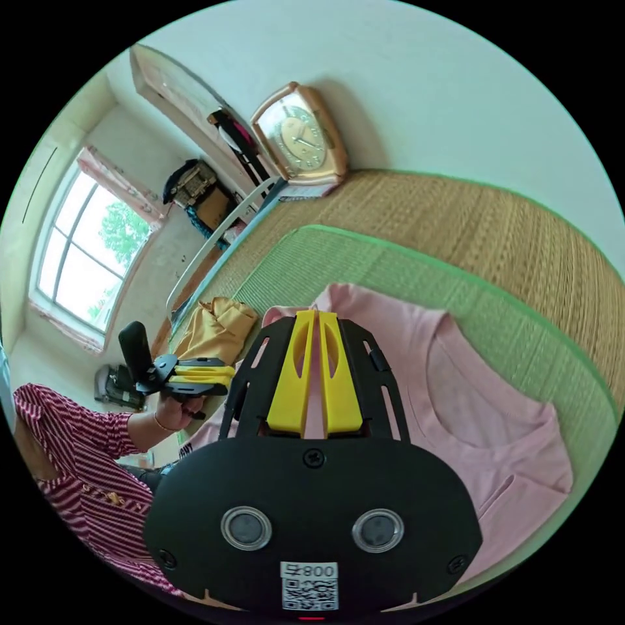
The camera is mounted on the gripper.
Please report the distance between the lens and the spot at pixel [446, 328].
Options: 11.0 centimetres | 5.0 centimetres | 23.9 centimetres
23.9 centimetres
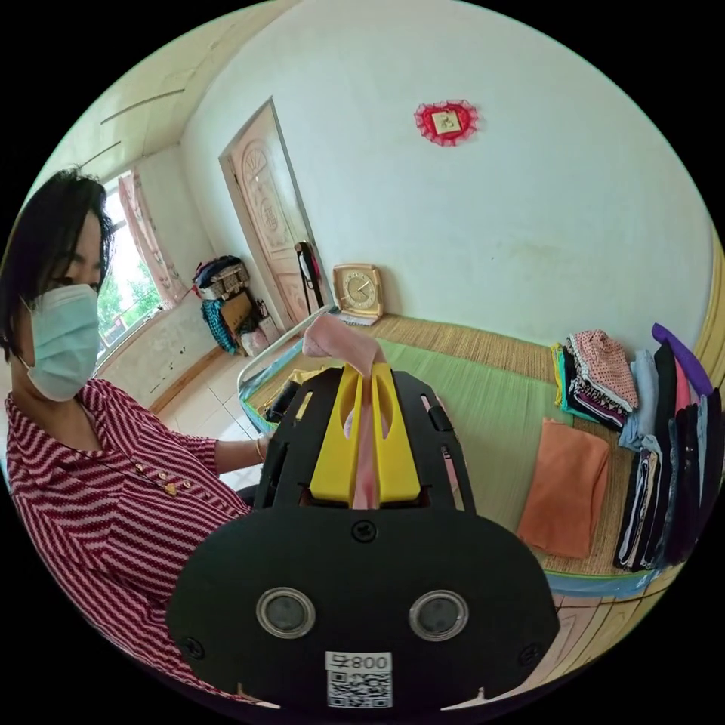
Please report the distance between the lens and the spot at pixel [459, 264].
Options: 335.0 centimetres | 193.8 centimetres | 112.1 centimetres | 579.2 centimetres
112.1 centimetres
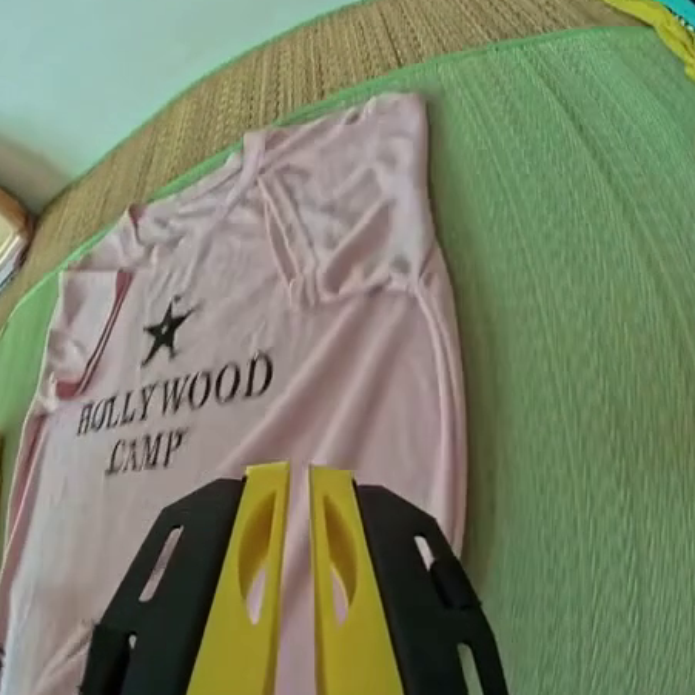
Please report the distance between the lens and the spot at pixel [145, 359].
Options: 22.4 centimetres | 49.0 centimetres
49.0 centimetres
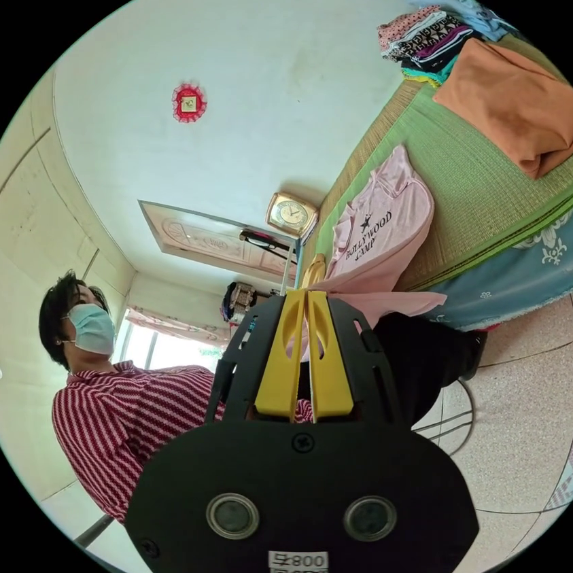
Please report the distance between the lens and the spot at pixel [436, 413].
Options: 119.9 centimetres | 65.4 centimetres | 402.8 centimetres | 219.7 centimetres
65.4 centimetres
